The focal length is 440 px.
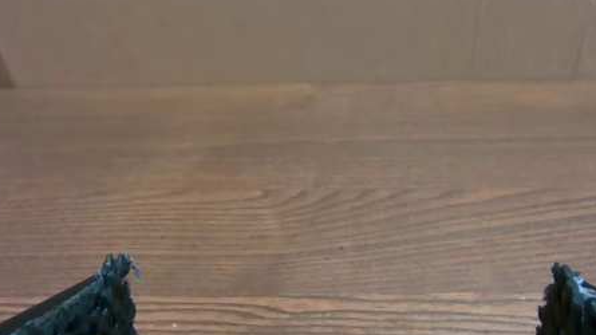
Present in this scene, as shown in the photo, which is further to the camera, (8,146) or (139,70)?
(139,70)

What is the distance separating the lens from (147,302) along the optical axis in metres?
0.32

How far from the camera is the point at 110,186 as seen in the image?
44.3cm

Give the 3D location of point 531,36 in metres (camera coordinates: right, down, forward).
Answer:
(0.315, -0.176, 0.548)

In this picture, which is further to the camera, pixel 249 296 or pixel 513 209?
pixel 513 209

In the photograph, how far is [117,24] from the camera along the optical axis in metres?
0.61

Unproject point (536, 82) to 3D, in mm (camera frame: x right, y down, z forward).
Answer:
(331, -117, 565)

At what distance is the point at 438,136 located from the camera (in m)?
0.47

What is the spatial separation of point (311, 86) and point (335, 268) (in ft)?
1.12

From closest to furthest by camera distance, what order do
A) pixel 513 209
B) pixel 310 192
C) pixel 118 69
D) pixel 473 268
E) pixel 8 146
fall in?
pixel 473 268
pixel 513 209
pixel 310 192
pixel 8 146
pixel 118 69

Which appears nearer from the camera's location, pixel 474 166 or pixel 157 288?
pixel 157 288

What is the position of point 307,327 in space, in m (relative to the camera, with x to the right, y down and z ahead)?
(0.007, 0.102, 0.286)

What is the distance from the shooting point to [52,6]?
61.2cm

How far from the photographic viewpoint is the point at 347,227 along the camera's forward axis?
1.189 feet

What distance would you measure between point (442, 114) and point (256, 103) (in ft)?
0.78

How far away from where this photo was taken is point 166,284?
0.33 m

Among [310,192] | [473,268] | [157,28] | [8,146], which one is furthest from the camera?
[157,28]

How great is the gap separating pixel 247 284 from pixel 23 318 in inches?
9.93

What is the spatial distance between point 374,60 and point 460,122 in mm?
164

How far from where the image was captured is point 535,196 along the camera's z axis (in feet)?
1.21

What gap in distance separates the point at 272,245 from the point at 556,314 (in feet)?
0.90

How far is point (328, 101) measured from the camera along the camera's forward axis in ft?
1.86

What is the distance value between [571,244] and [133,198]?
14.87 inches
